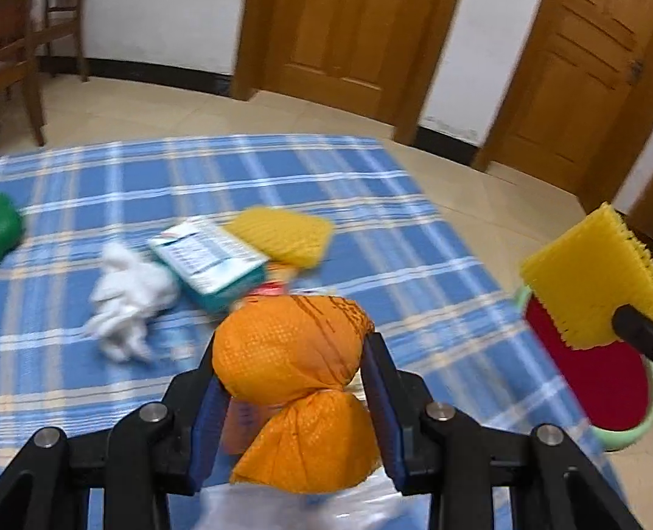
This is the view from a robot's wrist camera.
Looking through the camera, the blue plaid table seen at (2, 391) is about 165 millimetres away.
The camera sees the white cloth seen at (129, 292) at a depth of 206 millimetres.
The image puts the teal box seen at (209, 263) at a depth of 242 millimetres.
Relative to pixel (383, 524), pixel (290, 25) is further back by 1504 millimetres.
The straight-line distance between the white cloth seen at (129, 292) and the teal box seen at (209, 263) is 58 millimetres.
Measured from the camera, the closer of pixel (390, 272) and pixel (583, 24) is pixel (390, 272).
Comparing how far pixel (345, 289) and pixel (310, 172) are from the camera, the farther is pixel (310, 172).
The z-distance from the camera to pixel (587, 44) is 1399 millimetres.
